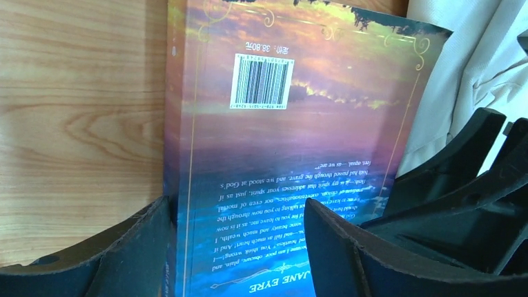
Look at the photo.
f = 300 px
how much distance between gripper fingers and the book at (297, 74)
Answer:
Measured from the fingertips, the book is 68 millimeters away.
